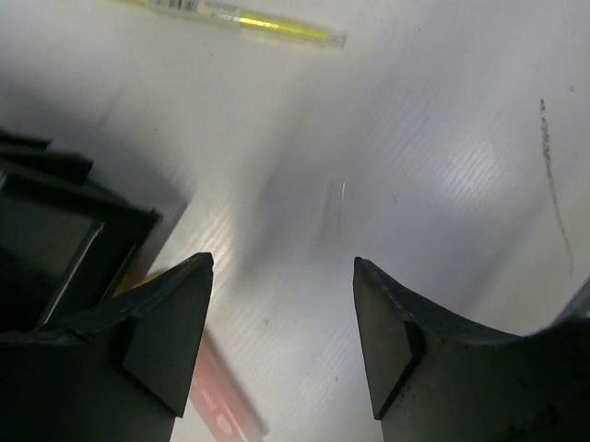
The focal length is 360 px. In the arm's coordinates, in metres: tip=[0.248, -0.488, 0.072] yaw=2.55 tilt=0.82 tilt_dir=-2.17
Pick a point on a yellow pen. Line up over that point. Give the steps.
Yellow pen: pixel (219, 13)
Where the gripper would land: (283, 248)
Gap right in the picture ~ -0.033 m
Gap up in the picture ~ 0.123 m
Picture right, in the arm's axes = (cos(yaw), sin(yaw)) = (cos(2.55), sin(2.55)) = (-0.830, 0.558)
Picture up, in the arm's axes = (-sin(yaw), cos(yaw)) = (-0.558, -0.830)
Move = gap right * picture right + gap up * picture up = -0.033 * (-0.830, 0.558) + 0.123 * (-0.558, -0.830) = (-0.041, -0.121) m
New position = tip + move = (0.248, -0.488) + (-0.041, -0.121) = (0.207, -0.609) m
Distance to move = sqrt((-0.041)**2 + (-0.121)**2) = 0.128 m
Lined up before moving (within 0.02 m)? 0.128 >= 0.02, so no
